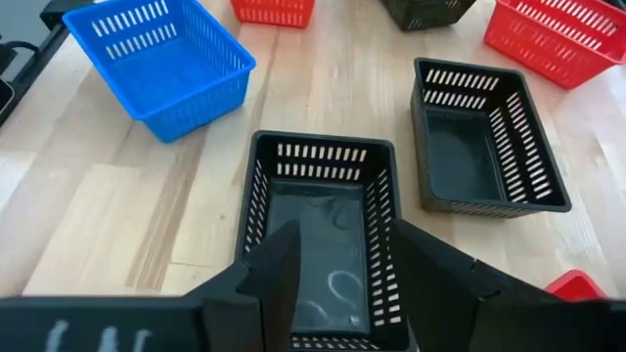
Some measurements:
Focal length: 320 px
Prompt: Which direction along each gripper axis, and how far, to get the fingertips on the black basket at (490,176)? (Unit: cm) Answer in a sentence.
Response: Using the gripper's own axes, the move from the fingertips to the black basket at (490,176) is 16.0 centimetres right, 5.0 centimetres down and 19.2 centimetres forward.

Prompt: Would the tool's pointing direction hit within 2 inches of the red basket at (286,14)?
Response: No

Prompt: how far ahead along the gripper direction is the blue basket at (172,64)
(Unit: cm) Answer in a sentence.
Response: The gripper's remaining advance to be level with the blue basket at (172,64) is 26.5 centimetres.

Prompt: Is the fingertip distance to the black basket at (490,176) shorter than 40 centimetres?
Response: Yes

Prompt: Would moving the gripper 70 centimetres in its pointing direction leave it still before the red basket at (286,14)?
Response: No

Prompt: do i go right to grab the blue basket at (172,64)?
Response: No

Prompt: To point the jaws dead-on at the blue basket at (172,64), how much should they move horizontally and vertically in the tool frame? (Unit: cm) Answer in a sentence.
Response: The sideways and vertical offset from the gripper's axis to the blue basket at (172,64) is 16.4 centimetres left and 5.2 centimetres up.

